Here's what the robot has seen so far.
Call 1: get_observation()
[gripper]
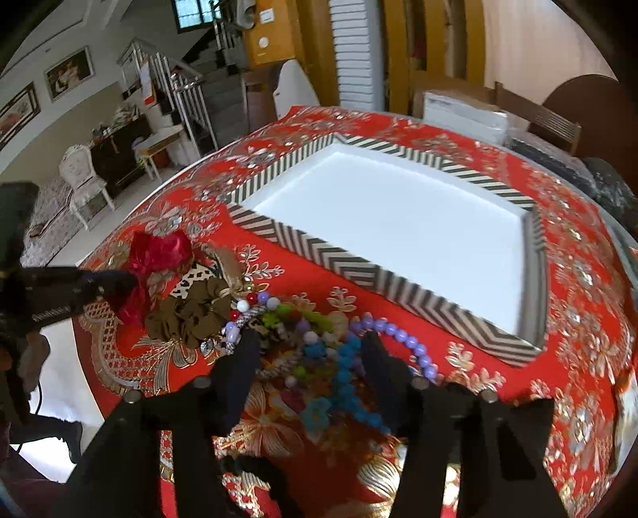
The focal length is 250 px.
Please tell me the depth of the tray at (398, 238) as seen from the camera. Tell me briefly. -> 23.2 cm or so.
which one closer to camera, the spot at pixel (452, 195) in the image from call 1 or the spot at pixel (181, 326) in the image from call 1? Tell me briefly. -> It's the spot at pixel (181, 326) in the image from call 1.
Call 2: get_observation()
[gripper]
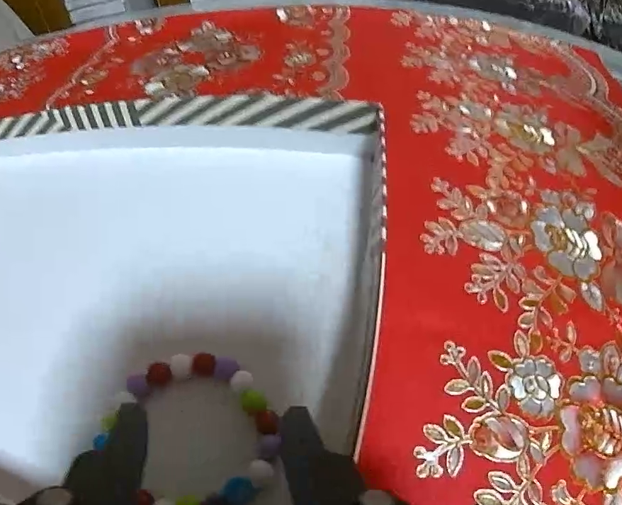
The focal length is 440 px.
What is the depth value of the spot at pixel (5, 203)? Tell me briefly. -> The camera is 24.1 cm from the spot at pixel (5, 203).
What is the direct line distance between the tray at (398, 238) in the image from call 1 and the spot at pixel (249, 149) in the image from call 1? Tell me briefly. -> It's about 36.7 cm.
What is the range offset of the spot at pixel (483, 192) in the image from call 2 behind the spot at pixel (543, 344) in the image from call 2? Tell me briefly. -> Close to 6.2 cm.
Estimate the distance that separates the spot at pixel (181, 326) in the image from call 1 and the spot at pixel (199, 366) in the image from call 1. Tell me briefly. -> Around 3.5 cm, point to point.
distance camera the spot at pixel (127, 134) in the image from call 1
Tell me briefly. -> About 220.3 cm from the camera.
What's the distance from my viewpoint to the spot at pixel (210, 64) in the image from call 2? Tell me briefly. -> It's 35.6 cm away.
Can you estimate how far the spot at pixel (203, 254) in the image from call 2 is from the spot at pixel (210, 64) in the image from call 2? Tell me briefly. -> Approximately 23.2 cm.
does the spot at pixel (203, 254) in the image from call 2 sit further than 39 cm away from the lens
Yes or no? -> No.
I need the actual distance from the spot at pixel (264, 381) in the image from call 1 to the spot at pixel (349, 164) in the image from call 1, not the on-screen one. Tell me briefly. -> roughly 31.3 cm
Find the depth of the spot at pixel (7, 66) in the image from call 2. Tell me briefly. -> Looks like 44.6 cm.
